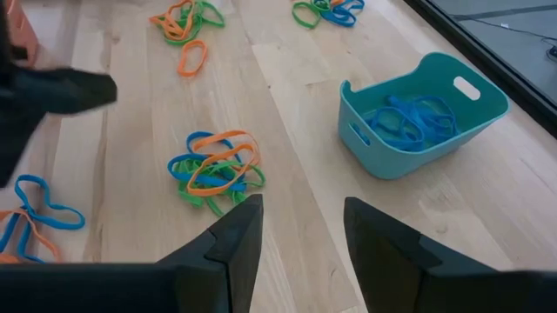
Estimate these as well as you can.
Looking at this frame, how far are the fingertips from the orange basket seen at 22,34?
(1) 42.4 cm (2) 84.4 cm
1
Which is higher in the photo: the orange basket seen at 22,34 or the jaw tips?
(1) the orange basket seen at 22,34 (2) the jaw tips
1
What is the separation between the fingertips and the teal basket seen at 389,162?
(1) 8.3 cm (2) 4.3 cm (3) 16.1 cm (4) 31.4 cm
3
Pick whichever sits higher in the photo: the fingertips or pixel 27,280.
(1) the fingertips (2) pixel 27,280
1
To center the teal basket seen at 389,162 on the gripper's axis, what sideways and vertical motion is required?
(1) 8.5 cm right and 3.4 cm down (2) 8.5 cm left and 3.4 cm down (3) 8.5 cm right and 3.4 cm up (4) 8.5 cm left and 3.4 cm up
1
